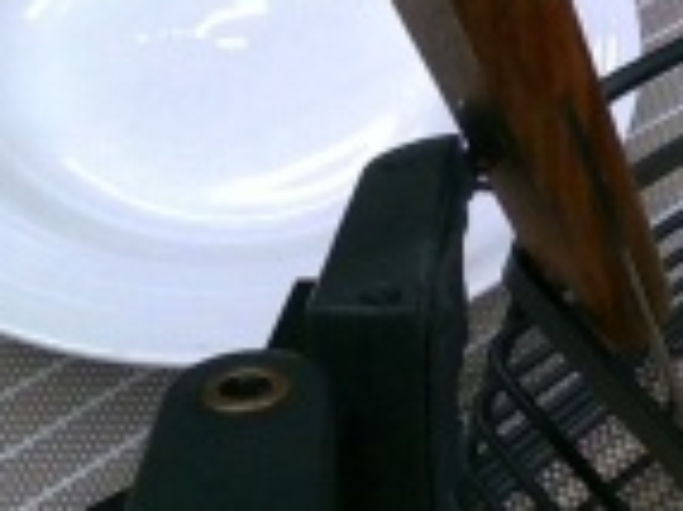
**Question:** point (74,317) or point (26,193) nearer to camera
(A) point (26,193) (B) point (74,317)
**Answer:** B

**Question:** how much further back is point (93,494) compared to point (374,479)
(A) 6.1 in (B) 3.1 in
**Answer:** A

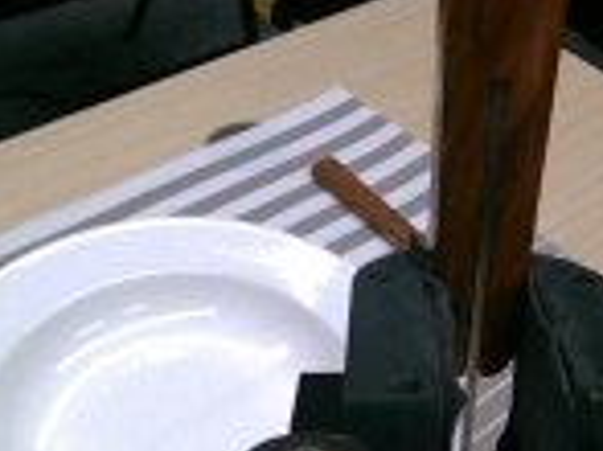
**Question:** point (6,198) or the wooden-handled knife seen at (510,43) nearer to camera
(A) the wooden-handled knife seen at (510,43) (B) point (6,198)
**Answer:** A

